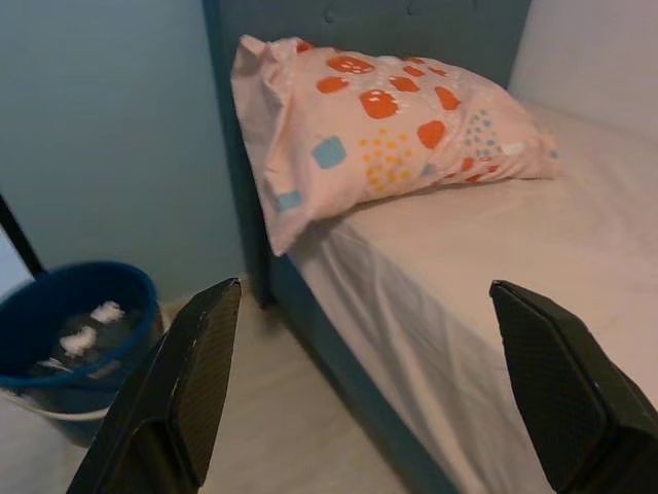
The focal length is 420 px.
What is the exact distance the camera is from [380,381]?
65.3 centimetres

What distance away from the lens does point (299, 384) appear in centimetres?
98.3

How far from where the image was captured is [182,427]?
7.0cm

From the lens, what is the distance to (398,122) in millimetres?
671

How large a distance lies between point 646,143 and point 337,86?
75.3 cm

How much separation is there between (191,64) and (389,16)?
1.358ft

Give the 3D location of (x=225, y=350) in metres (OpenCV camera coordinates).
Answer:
(-0.023, 0.024, 0.094)

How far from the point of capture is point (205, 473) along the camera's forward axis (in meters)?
0.078

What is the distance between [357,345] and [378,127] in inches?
13.94

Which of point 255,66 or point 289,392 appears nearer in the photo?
point 255,66

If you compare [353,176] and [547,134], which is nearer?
[353,176]

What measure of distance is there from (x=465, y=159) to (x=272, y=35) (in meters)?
0.409

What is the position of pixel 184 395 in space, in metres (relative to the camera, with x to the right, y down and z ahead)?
(-0.025, 0.026, 0.072)

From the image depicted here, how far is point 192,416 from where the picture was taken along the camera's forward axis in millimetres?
75

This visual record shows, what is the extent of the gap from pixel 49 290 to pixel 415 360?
755 mm

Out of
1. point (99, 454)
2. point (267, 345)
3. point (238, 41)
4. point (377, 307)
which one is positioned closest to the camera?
point (99, 454)

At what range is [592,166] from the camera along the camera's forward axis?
0.862 meters

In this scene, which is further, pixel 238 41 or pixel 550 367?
pixel 238 41

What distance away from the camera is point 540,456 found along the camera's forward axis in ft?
0.281

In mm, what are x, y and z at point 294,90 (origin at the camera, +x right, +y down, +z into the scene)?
(-54, -244, 671)

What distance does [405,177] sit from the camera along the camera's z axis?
0.669 m

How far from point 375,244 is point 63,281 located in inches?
26.77

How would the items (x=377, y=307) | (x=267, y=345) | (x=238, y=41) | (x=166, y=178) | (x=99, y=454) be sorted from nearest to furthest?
(x=99, y=454)
(x=377, y=307)
(x=238, y=41)
(x=166, y=178)
(x=267, y=345)
